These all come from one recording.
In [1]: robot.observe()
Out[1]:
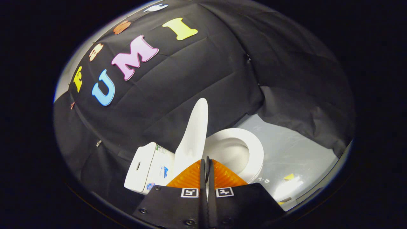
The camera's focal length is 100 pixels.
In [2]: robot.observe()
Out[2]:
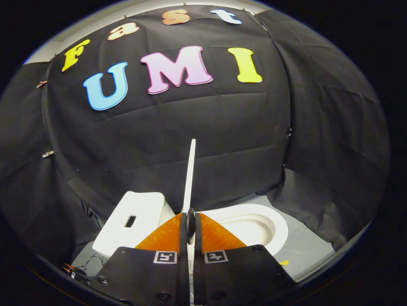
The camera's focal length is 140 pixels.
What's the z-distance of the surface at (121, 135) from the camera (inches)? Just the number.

28.3

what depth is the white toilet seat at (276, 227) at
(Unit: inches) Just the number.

16.8

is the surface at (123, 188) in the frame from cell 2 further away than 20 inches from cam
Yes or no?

Yes

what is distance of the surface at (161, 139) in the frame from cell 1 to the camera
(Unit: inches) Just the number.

37.3

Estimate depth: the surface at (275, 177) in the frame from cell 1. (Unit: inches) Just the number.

19.3

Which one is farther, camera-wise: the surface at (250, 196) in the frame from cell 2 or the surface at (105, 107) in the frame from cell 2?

surface at (250, 196) in the frame from cell 2

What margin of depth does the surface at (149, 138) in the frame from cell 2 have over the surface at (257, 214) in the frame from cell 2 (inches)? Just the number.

8.7

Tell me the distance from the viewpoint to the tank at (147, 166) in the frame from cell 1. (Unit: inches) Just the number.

14.4

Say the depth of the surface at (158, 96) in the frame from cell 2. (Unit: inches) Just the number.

26.2

